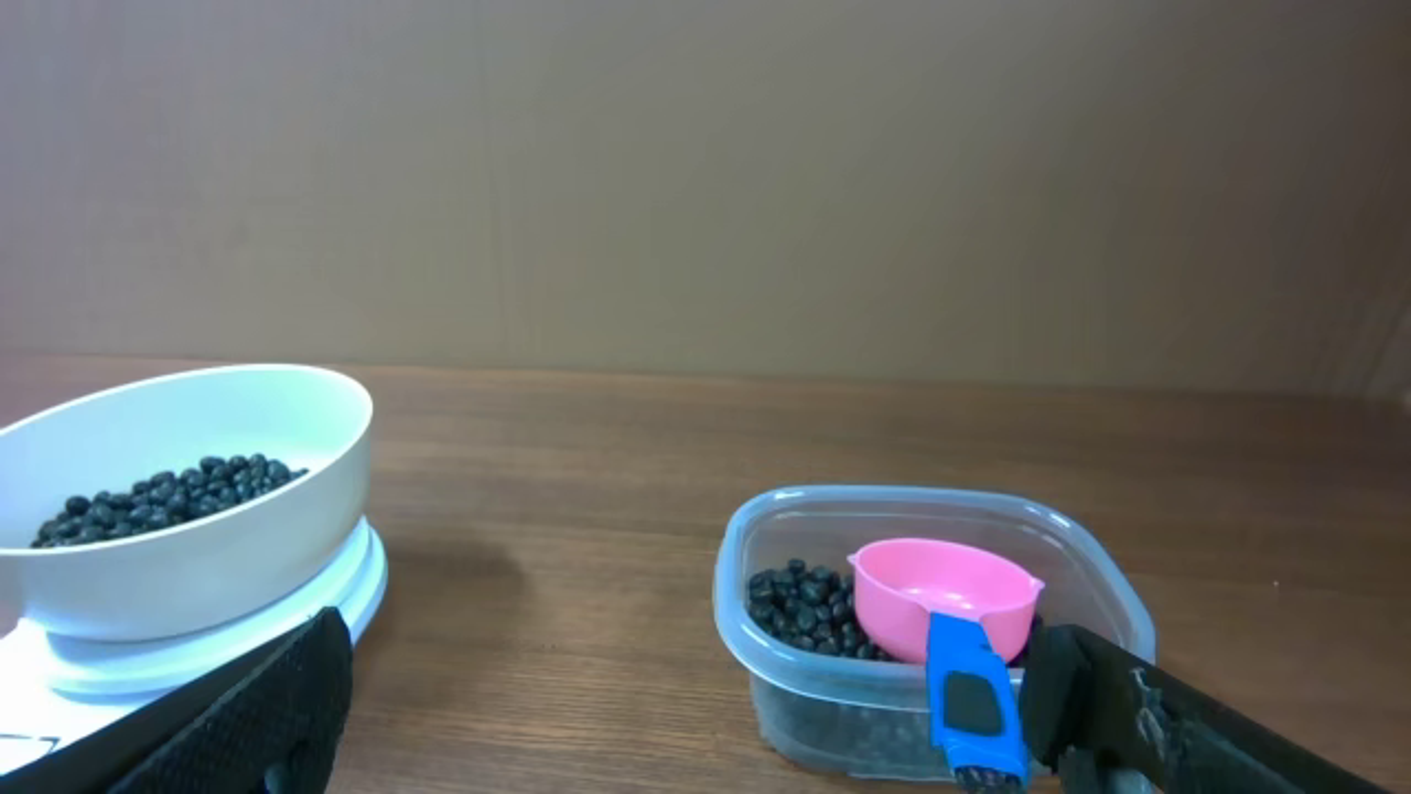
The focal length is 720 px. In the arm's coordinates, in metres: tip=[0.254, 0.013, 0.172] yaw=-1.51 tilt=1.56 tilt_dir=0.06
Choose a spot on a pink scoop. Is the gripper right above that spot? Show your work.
Pink scoop: at (922, 576)
Spot straight below the gripper: below the picture
Error right in the picture ≈ 0.100 m
Error up in the picture ≈ 0.182 m
Picture right, in the arm's axes = (cos(yaw), sin(yaw)) = (cos(-1.51), sin(-1.51)) = (0.061, -0.998)
Picture up, in the arm's axes = (-sin(yaw), cos(yaw)) = (0.998, 0.061)
Move = error right * picture right + error up * picture up = 0.100 * (0.061, -0.998) + 0.182 * (0.998, 0.061) = (0.188, -0.089) m
New position = tip + move = (0.254, 0.013) + (0.188, -0.089) = (0.442, -0.076) m
Distance to move = sqrt(0.188^2 + (-0.089)^2) = 0.208 m
Lined up (within 0.02 m)? 0.208 >= 0.02, so no
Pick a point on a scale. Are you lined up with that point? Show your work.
Scale: at (76, 682)
Spot straight below the gripper: below the picture
Error right in the picture ≈ -0.246 m
Error up in the picture ≈ 0.133 m
Picture right, in the arm's axes = (cos(yaw), sin(yaw)) = (cos(-1.51), sin(-1.51)) = (0.061, -0.998)
Picture up, in the arm's axes = (-sin(yaw), cos(yaw)) = (0.998, 0.061)
Move = error right * picture right + error up * picture up = -0.246 * (0.061, -0.998) + 0.133 * (0.998, 0.061) = (0.118, 0.254) m
New position = tip + move = (0.254, 0.013) + (0.118, 0.254) = (0.372, 0.267) m
Distance to move = sqrt(0.118^2 + 0.254^2) = 0.280 m
Lined up (within 0.02 m)? 0.280 >= 0.02, so no
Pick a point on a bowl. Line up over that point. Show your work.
Bowl: at (164, 583)
Spot straight below the gripper: below the picture
Error right in the picture ≈ -0.200 m
Error up in the picture ≈ 0.137 m
Picture right, in the arm's axes = (cos(yaw), sin(yaw)) = (cos(-1.51), sin(-1.51)) = (0.061, -0.998)
Picture up, in the arm's axes = (-sin(yaw), cos(yaw)) = (0.998, 0.061)
Move = error right * picture right + error up * picture up = -0.200 * (0.061, -0.998) + 0.137 * (0.998, 0.061) = (0.125, 0.208) m
New position = tip + move = (0.254, 0.013) + (0.125, 0.208) = (0.379, 0.221) m
Distance to move = sqrt(0.125^2 + 0.208^2) = 0.243 m
Already lined up (within 0.02 m)? 0.243 >= 0.02, so no
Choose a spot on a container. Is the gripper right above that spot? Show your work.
Container: at (841, 706)
Spot straight below the gripper: below the picture
Error right in the picture ≈ 0.051 m
Error up in the picture ≈ 0.110 m
Picture right, in the arm's axes = (cos(yaw), sin(yaw)) = (cos(-1.51), sin(-1.51)) = (0.061, -0.998)
Picture up, in the arm's axes = (-sin(yaw), cos(yaw)) = (0.998, 0.061)
Move = error right * picture right + error up * picture up = 0.051 * (0.061, -0.998) + 0.110 * (0.998, 0.061) = (0.113, -0.044) m
New position = tip + move = (0.254, 0.013) + (0.113, -0.044) = (0.367, -0.031) m
Distance to move = sqrt(0.113^2 + (-0.044)^2) = 0.121 m
Lined up (within 0.02 m)? 0.121 >= 0.02, so no
